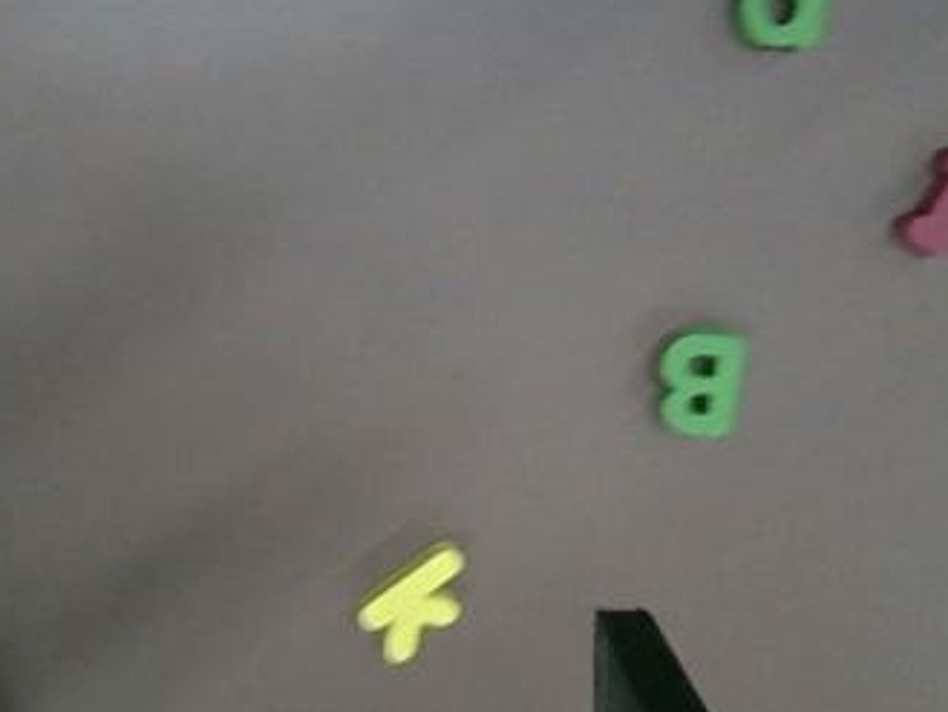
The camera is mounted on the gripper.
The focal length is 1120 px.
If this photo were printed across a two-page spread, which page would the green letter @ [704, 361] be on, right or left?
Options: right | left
right
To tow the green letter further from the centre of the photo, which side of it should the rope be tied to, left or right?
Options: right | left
right
